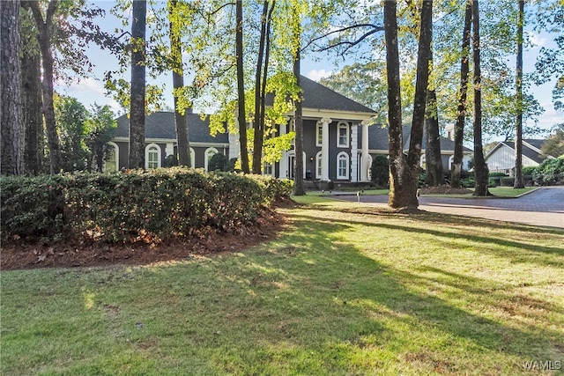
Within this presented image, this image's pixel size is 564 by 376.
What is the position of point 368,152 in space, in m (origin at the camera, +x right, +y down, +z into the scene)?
(8.25, -3.35, 32.84)

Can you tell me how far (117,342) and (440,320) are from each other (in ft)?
8.11

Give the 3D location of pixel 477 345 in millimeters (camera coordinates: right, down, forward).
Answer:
(1360, 1099, 2408)

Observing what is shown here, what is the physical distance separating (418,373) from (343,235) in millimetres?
4512

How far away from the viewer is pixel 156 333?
259 centimetres

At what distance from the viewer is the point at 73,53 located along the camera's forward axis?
13.0 meters

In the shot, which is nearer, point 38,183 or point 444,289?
point 444,289

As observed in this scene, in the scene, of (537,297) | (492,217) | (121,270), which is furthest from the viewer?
(492,217)

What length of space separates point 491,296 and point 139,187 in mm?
4669

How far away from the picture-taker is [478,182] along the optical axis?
1559 centimetres

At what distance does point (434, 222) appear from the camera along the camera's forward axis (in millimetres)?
7848

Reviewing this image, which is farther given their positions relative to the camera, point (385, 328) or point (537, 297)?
point (537, 297)

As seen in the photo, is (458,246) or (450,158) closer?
(458,246)

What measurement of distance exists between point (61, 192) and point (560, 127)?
57.4 m

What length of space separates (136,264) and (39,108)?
33.9 feet

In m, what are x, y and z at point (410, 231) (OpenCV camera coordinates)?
(2.50, 0.84, 6.75)

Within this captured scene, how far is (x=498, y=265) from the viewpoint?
14.3 ft

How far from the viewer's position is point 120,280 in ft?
12.8

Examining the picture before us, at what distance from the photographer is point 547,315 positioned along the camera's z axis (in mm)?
2889

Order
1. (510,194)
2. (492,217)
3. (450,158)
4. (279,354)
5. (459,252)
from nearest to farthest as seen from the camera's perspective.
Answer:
(279,354) < (459,252) < (492,217) < (510,194) < (450,158)

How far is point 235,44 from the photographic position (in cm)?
1256

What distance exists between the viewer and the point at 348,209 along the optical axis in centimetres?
1095

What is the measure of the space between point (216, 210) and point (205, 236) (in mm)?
508
